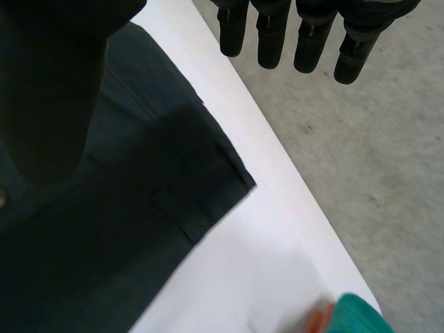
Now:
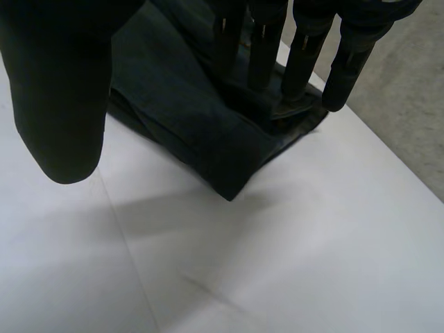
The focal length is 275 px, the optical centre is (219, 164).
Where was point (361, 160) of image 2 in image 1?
[239, 133]
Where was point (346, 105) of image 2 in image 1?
[241, 82]
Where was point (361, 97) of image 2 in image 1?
[254, 77]
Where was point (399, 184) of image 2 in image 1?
[265, 153]
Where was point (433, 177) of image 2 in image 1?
[293, 149]
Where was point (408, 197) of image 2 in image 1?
[269, 163]
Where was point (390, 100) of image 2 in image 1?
[274, 83]
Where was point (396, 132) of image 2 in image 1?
[274, 110]
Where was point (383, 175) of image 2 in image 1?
[254, 145]
